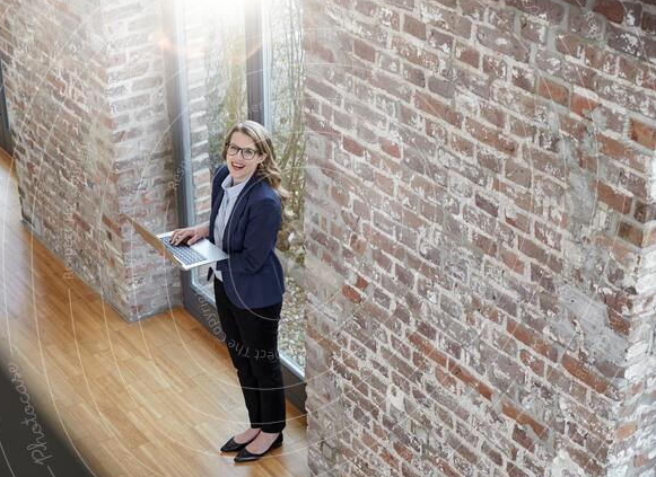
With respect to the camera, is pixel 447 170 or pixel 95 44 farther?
pixel 95 44

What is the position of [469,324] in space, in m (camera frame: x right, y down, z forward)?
(0.37, 0.23, 3.26)

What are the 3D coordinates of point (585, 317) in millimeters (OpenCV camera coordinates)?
(603, 185, 2886)

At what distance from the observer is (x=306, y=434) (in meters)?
4.50

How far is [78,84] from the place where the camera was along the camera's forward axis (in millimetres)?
5070

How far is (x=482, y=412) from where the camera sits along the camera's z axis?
3.31 metres

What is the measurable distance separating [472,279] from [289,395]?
166cm

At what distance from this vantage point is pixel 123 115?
4.93 m

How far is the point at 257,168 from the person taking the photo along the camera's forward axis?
3987mm

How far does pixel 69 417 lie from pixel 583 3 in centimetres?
280

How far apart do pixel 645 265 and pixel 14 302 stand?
3385 mm

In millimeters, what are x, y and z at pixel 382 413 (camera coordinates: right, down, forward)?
(166, 536, 3752)

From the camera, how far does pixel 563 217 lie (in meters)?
2.85

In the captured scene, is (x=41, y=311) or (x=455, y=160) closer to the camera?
(x=455, y=160)

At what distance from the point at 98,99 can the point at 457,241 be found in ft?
7.31

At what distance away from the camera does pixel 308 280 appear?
394 centimetres

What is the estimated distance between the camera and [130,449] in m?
4.47

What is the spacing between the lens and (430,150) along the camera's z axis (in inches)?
126

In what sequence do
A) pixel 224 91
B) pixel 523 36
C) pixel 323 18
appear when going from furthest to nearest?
pixel 224 91 > pixel 323 18 > pixel 523 36

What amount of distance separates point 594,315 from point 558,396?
0.28m

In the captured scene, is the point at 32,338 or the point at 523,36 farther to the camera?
the point at 32,338

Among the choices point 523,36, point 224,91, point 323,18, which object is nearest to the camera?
point 523,36

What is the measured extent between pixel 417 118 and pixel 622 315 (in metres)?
0.77
